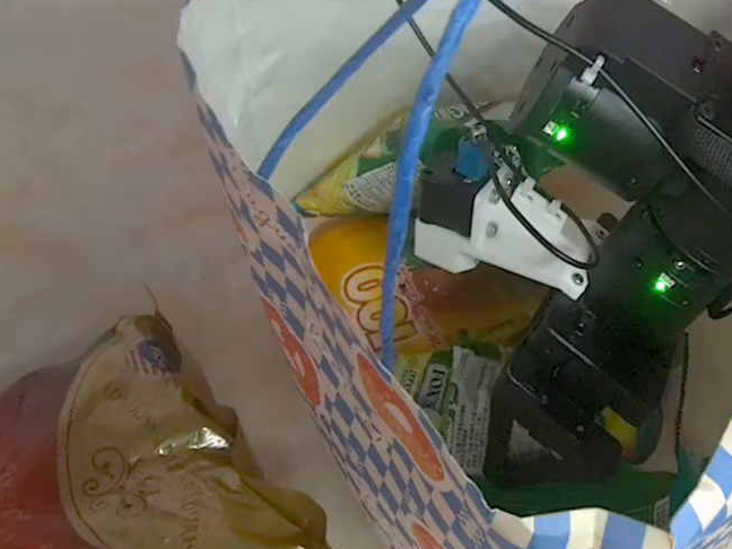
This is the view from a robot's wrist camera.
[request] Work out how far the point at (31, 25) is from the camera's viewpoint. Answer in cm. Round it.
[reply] 63 cm.
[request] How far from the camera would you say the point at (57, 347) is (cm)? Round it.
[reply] 52 cm.
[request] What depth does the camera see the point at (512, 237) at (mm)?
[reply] 358 mm.
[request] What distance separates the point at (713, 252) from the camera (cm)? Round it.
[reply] 29 cm.
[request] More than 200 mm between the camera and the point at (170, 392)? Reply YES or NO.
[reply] YES.
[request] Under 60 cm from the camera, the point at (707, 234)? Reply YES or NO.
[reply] YES.
